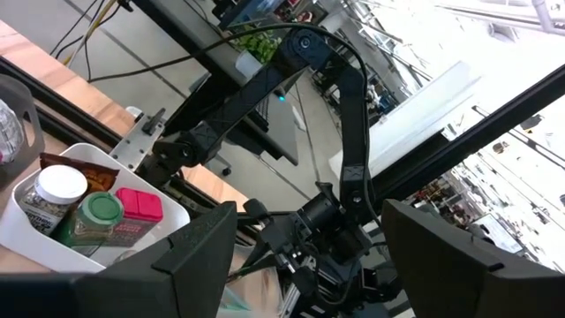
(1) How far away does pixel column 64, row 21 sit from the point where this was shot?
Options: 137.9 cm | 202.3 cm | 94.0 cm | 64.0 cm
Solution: 202.3 cm
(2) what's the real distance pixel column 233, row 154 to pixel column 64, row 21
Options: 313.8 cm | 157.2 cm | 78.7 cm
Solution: 157.2 cm
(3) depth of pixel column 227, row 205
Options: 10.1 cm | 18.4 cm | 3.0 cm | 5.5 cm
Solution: 10.1 cm
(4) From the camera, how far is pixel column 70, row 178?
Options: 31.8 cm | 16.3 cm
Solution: 31.8 cm
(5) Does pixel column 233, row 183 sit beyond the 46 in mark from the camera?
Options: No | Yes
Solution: Yes
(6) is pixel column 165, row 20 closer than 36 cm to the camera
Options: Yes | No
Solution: No
